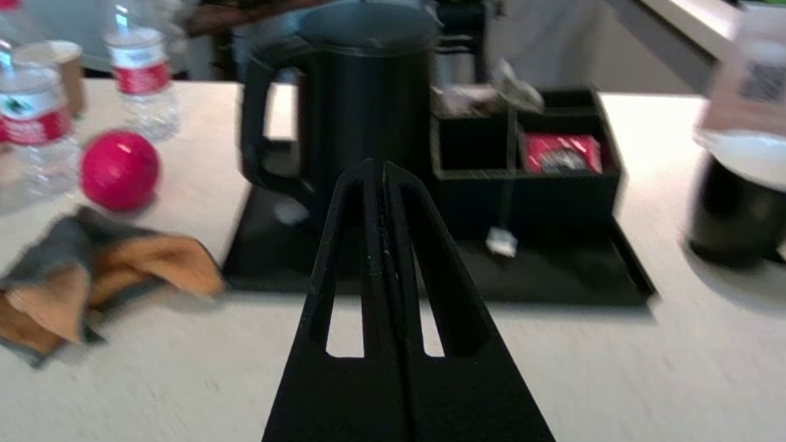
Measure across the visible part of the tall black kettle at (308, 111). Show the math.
Physical span ≈ 16.1 cm
Opposite edges: (241, 109), (428, 117)
Span in pixels = √((428 - 241)² + (117 - 109)²) = 187 px
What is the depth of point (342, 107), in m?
0.463
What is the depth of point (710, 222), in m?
0.486
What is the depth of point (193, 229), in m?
0.545
